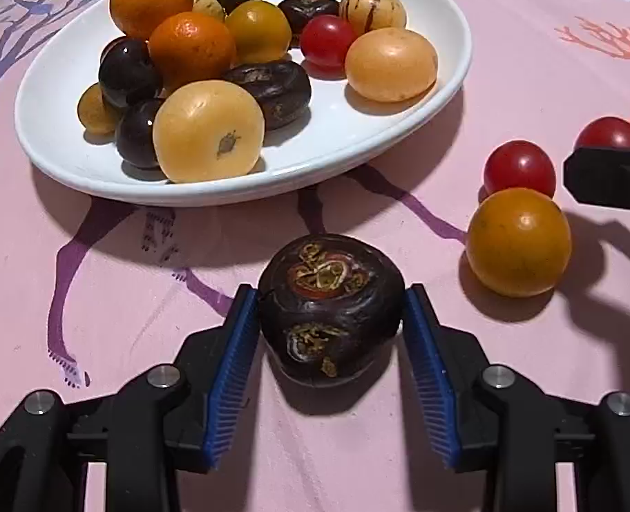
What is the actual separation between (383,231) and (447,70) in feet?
0.275

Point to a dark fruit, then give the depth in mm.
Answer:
(331, 309), 111 mm

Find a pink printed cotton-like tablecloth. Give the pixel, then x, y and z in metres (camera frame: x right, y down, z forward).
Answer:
[578,27], at (0.207, -0.170, 0.248)

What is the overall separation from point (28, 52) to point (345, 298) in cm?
35.7

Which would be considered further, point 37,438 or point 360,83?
point 360,83

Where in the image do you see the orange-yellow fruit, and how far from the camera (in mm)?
(519, 243), 121 mm

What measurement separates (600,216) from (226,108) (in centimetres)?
16.4

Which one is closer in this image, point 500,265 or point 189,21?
point 500,265

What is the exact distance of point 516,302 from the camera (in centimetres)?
14.2

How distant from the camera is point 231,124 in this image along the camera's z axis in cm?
14.5

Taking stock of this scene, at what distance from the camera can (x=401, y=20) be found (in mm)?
203

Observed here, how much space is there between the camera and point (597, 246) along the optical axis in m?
0.150

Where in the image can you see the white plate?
[74,97]

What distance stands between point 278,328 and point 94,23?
0.257 meters

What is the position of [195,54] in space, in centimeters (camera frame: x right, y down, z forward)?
(-5.6, -9.0, 17.3)

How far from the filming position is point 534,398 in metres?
0.071

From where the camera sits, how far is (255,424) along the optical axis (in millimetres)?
126

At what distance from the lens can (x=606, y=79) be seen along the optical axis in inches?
8.38

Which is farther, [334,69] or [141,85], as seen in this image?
[334,69]

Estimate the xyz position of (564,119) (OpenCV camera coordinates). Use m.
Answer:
(0.136, -0.070, 0.193)

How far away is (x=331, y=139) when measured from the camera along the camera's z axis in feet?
0.597
